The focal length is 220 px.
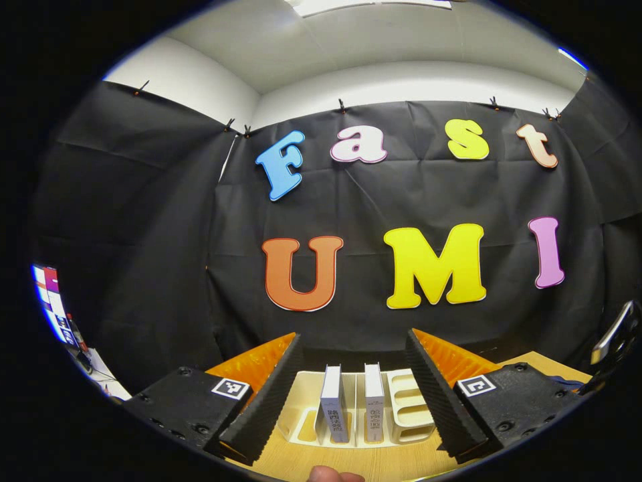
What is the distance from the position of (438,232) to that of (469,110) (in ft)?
2.477

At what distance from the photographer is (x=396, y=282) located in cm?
61.1

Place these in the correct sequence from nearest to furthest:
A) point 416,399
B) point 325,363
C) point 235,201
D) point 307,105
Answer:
point 416,399, point 325,363, point 235,201, point 307,105

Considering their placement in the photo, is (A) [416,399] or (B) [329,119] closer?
(A) [416,399]

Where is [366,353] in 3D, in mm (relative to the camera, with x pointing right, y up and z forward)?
(132, -419, 592)

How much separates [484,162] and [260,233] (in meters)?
0.911

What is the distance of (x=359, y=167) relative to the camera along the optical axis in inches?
28.43

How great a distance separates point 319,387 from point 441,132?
1.082m

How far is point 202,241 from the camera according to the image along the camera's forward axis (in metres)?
0.715

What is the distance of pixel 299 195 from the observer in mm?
749

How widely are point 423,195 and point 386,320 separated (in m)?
0.485

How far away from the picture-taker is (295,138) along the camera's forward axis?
2.669 feet

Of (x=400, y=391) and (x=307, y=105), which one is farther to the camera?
(x=307, y=105)

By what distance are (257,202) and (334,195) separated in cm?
29.6

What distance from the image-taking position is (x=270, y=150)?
81.9cm

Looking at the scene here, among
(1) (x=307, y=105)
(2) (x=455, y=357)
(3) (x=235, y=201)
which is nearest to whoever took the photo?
(2) (x=455, y=357)

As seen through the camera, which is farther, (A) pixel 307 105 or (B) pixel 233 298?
(A) pixel 307 105

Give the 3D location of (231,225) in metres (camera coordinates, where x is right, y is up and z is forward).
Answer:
(-0.336, 0.063, 0.737)

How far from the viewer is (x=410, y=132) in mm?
711

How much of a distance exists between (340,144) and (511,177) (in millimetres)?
706

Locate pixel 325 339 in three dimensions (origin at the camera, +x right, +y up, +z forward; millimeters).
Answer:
(3, -366, 635)

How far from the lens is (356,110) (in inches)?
31.95

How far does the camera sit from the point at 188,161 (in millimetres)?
668
